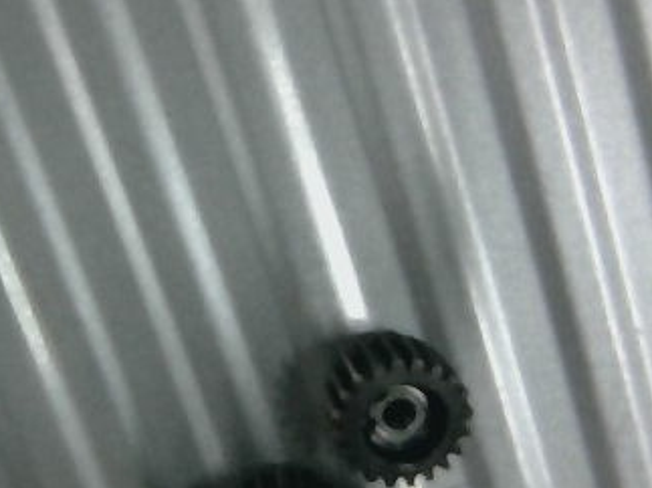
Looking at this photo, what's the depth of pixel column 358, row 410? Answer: Roughly 0.142 m.
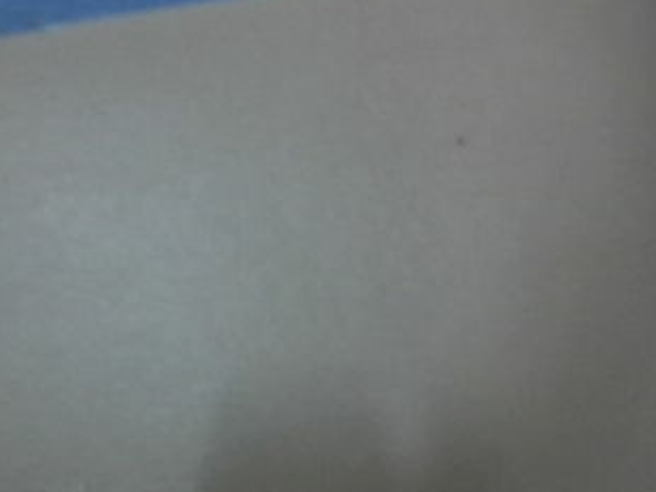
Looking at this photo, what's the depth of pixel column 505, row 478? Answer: Roughly 0.151 m.
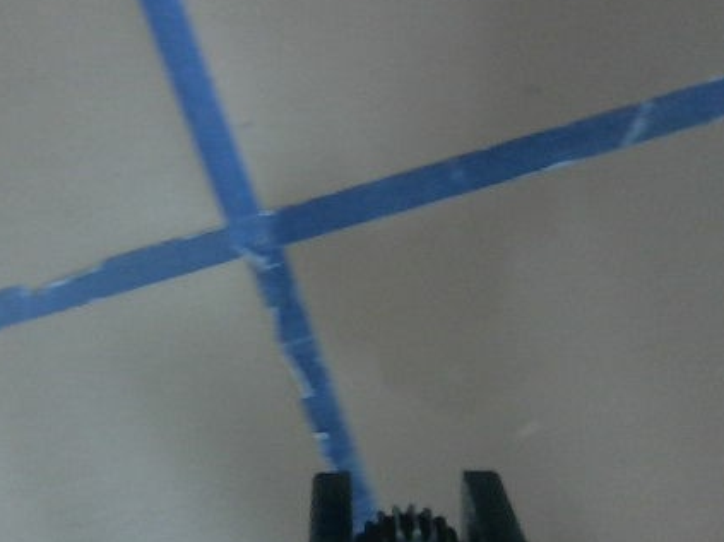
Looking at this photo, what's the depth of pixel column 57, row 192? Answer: Roughly 0.204 m.
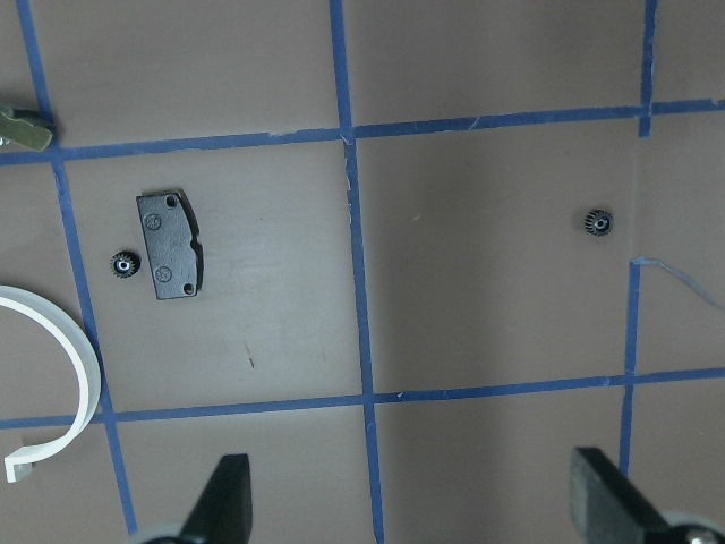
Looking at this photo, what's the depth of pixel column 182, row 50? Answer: Roughly 0.409 m.
